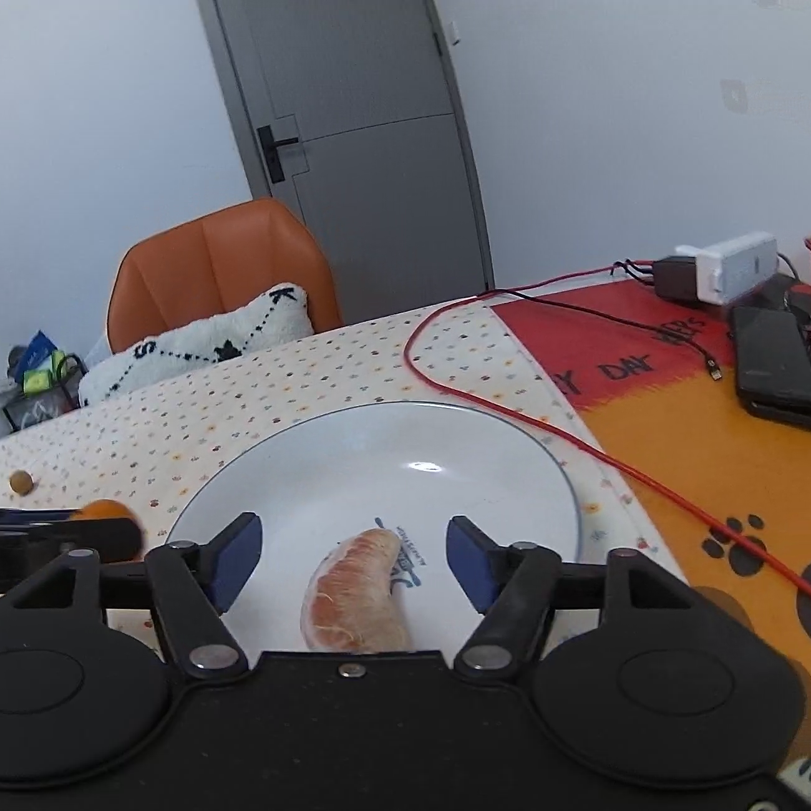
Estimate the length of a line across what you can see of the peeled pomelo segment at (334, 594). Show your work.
True size ≈ 3.9 cm
Edge pixels: (304, 597), (390, 589)
Apparent size = √((390 - 304)² + (597 - 589)²) = 86 px
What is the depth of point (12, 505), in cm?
38.3
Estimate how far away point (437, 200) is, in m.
1.723
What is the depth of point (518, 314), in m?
0.460
